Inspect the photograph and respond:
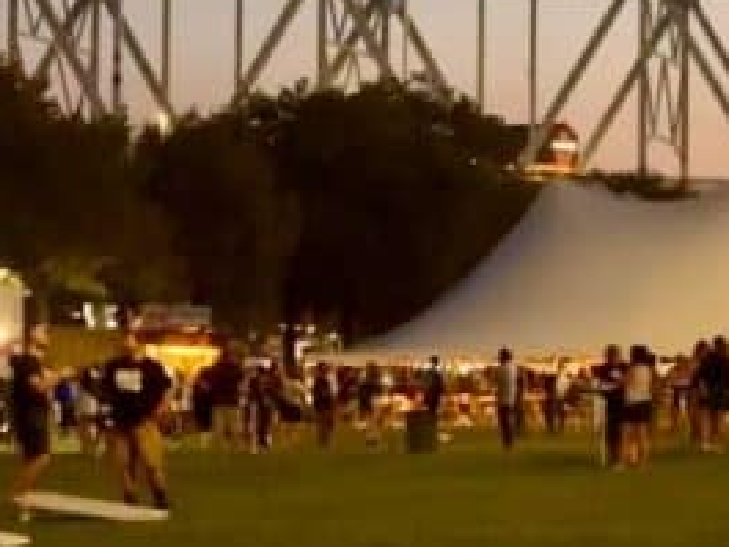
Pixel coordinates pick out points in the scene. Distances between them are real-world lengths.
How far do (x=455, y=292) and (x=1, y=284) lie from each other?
32.4 ft

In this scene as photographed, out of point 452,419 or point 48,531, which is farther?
point 452,419

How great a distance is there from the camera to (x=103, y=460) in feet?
143

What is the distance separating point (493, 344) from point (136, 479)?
18.3 meters

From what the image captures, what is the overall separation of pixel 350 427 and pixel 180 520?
33601 mm

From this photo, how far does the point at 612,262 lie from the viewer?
157ft

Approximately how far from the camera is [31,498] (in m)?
26.5

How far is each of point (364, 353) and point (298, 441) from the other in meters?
5.33

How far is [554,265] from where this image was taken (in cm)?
4792

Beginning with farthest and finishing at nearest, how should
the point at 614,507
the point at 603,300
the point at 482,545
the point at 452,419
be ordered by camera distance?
the point at 452,419
the point at 603,300
the point at 614,507
the point at 482,545

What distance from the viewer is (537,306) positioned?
154 ft

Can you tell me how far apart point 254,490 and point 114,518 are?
620 cm

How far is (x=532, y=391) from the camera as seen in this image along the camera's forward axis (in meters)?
57.2

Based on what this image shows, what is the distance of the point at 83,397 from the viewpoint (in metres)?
48.4

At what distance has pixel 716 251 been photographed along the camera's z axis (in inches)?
1872

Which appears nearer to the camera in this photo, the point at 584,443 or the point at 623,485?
the point at 623,485

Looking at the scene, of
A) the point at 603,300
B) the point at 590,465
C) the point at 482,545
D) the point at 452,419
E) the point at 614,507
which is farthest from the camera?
the point at 452,419

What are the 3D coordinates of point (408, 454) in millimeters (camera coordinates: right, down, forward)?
(665, 2738, 44005)

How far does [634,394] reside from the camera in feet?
122

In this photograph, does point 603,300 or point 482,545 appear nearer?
point 482,545

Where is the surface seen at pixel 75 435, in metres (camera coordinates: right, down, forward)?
(-5.46, 3.07, 55.40)

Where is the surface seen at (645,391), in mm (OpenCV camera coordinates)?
(3593, 1516, 37244)

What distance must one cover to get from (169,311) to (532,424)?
20697mm
